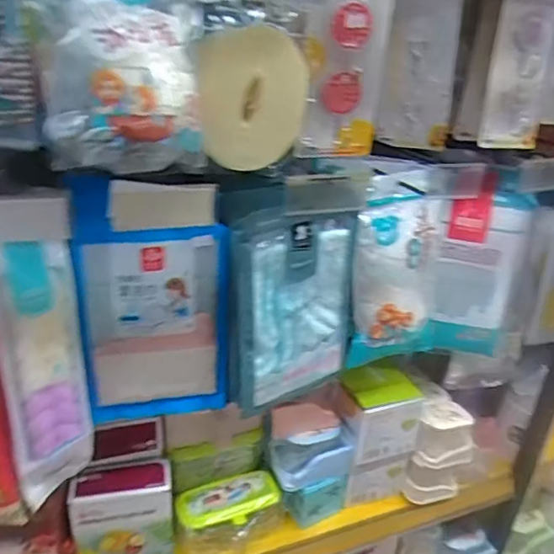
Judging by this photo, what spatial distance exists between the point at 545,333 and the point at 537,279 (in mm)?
126

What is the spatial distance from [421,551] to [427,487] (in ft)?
0.747

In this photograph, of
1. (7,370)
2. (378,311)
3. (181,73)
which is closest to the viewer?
(181,73)

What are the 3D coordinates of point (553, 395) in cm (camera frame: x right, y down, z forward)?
(56.2, 24.1, 107.3)

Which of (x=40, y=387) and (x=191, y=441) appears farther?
(x=191, y=441)

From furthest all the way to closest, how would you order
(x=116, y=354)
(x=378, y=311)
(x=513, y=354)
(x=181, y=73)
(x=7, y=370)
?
1. (x=513, y=354)
2. (x=378, y=311)
3. (x=116, y=354)
4. (x=7, y=370)
5. (x=181, y=73)

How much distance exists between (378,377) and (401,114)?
45.5 centimetres

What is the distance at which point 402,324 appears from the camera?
77.8 cm

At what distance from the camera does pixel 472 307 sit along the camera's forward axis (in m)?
0.870

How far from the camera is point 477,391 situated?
1066mm

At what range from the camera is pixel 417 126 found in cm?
75.4

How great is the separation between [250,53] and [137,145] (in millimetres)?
172

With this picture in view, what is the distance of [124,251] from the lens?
1.938 ft

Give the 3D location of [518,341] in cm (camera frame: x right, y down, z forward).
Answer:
(45.9, 12.2, 100.3)

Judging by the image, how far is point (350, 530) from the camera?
36.72 inches

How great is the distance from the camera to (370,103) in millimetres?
711

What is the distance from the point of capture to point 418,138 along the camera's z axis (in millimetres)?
783

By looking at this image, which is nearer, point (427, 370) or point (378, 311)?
point (378, 311)

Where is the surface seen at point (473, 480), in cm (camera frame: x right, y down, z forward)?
(38.3, 39.7, 102.9)

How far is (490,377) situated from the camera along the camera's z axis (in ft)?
3.447

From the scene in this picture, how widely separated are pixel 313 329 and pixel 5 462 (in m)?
0.399

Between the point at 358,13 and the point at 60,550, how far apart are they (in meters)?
0.774
